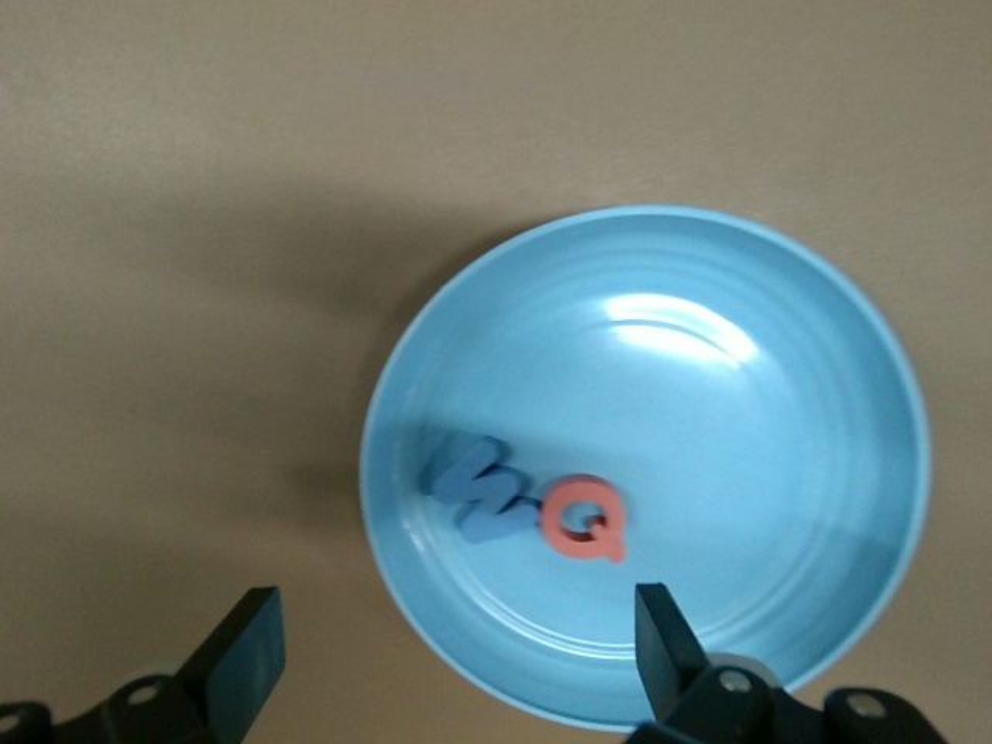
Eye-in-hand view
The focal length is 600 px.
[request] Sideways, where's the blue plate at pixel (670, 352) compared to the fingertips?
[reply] 75 mm to the right.
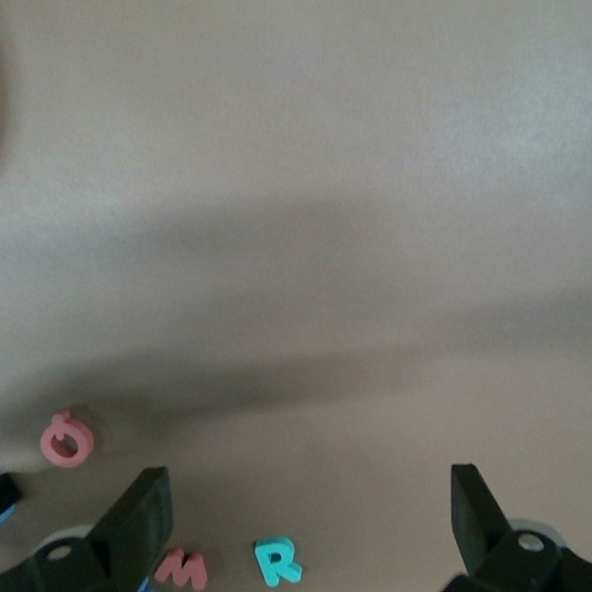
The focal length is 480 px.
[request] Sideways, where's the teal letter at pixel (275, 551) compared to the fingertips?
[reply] 34 mm to the left.
